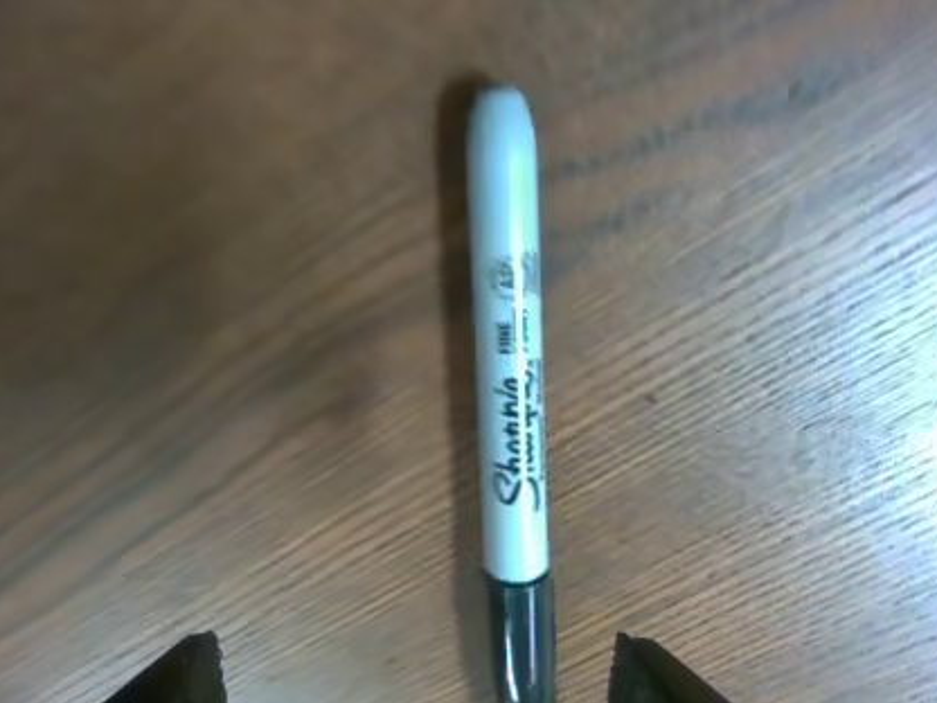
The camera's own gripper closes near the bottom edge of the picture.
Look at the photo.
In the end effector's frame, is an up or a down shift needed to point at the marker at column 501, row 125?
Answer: Up.
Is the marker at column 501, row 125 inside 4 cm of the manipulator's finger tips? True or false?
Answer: False.
